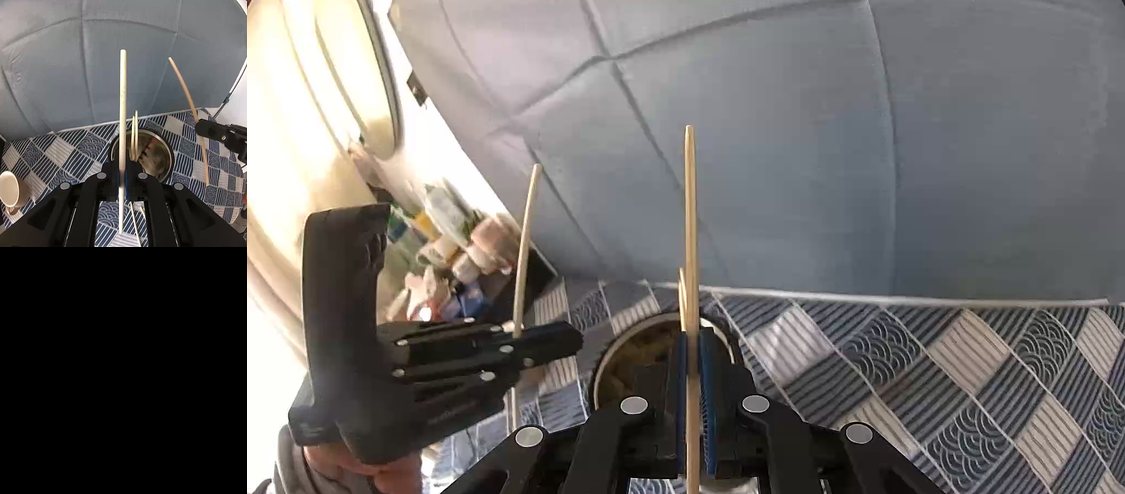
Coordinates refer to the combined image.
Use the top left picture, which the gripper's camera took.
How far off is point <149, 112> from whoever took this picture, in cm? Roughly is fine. 42cm or so.
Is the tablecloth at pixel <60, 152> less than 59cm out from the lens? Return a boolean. True
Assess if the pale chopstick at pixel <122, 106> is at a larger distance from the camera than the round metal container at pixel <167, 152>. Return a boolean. False
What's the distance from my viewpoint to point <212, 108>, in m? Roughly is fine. Maybe 0.56m.
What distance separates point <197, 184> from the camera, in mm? Estimated at 291mm.
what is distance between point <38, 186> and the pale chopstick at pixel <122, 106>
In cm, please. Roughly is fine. Estimated: 34cm.
